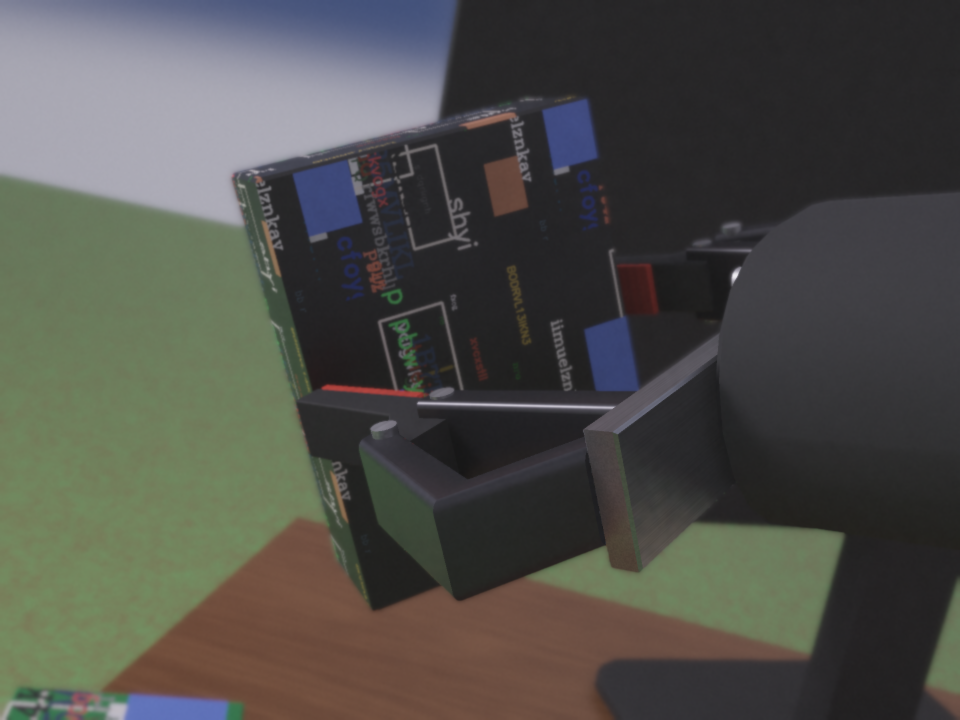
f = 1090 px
**Which sits closer to the camera, pixel column 725, row 392 or the box at column 437, row 281, in this frame?**
pixel column 725, row 392

**i need the depth for pixel column 847, row 655**
21.6in

**What distance is pixel column 846, row 600 from the camera at?**
21.6in

**How long would a straight line from pixel column 846, row 600 to the box at column 437, row 281 be?**
15.6in

**is pixel column 118, row 576 further away than 170in from cam
Answer yes or no.**
no

**Quick one: pixel column 751, row 672 or pixel column 274, row 366, which is farther out from the camera?**
pixel column 274, row 366

**Determine the distance from pixel column 847, row 655 to pixel column 725, row 392.**
16.8in

**What's the z-distance of pixel column 749, row 89 from the camera?**
18.6in

